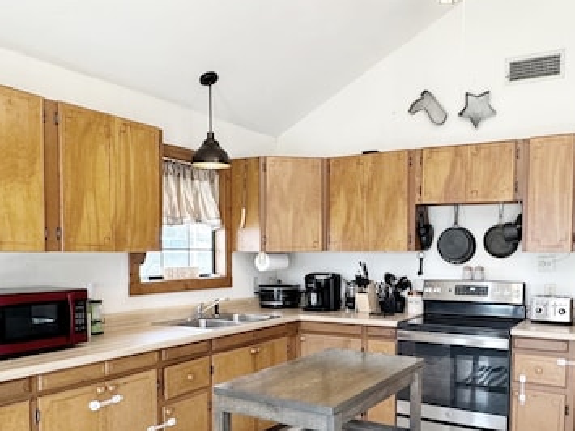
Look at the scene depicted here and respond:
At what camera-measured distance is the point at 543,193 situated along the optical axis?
356 centimetres

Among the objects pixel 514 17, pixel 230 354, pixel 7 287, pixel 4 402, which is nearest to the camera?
pixel 4 402

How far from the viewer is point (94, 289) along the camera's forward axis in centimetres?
340

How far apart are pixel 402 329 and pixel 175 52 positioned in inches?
93.0

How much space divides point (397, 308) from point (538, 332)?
1.20 m

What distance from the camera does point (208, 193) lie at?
4.33 meters

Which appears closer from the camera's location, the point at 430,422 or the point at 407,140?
the point at 430,422

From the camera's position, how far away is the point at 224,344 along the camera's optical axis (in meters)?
3.43

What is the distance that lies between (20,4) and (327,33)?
6.60 feet

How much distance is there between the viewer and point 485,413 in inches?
132

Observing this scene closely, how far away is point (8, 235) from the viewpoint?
258cm

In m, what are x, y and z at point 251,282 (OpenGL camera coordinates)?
(-0.31, -0.60, -4.74)

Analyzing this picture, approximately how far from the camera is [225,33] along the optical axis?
3525mm

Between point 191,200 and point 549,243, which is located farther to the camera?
point 191,200

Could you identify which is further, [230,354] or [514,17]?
[514,17]

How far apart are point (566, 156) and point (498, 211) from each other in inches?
26.6

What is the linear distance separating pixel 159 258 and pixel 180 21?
63.3 inches

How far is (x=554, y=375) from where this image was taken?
320 cm

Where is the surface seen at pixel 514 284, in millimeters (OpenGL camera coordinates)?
(1687, -513, -3879)

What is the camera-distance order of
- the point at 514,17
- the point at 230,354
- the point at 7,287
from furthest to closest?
the point at 514,17 → the point at 230,354 → the point at 7,287

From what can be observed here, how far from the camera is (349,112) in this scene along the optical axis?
189 inches

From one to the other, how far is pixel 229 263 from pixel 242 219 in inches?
15.1

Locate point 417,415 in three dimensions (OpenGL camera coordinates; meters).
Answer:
(0.63, -0.98, -2.50)
